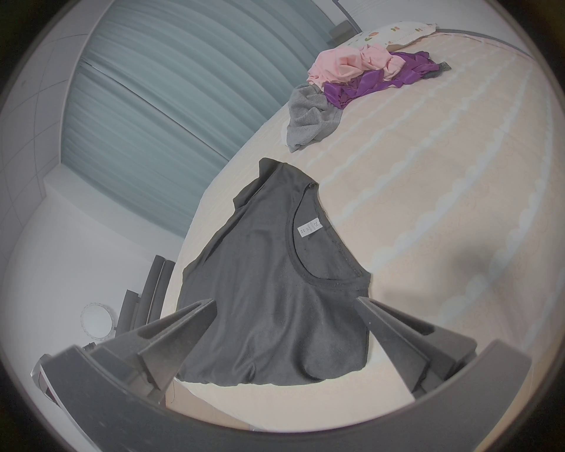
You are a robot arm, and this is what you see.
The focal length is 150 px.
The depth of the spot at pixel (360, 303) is 0.081 m.
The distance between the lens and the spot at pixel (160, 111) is 1.009 m.
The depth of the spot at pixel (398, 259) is 0.120 m.
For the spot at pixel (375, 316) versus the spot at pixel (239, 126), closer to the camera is the spot at pixel (375, 316).
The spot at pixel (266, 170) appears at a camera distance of 0.370 m.
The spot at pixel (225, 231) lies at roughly 0.410 m from the camera.
